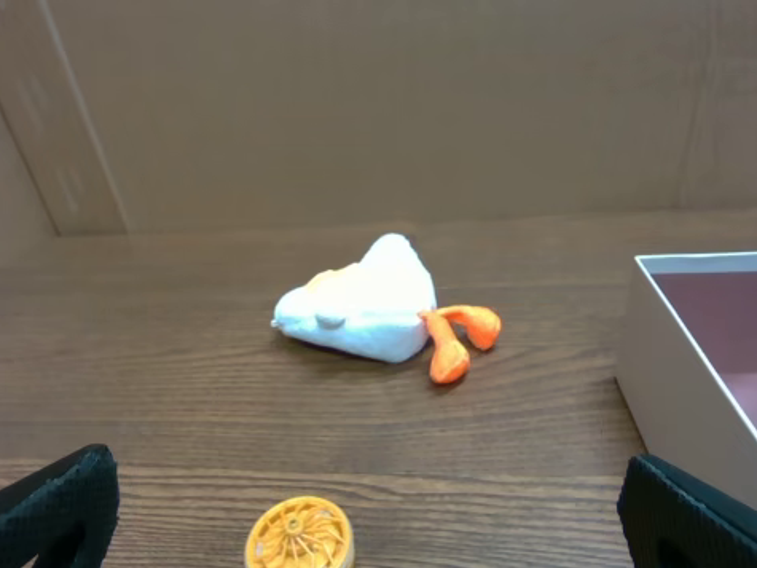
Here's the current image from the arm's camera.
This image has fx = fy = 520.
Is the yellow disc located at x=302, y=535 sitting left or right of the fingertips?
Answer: Left, as far as I can tell.
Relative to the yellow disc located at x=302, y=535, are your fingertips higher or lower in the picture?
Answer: The fingertips are higher in the picture.
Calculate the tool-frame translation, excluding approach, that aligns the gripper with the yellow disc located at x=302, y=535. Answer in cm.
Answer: Move the gripper 3.3 centimetres to the left and 14.1 centimetres down.
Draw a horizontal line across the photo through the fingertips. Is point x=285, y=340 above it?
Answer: Yes.
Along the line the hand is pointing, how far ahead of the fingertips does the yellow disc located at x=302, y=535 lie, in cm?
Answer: 9.8 centimetres.
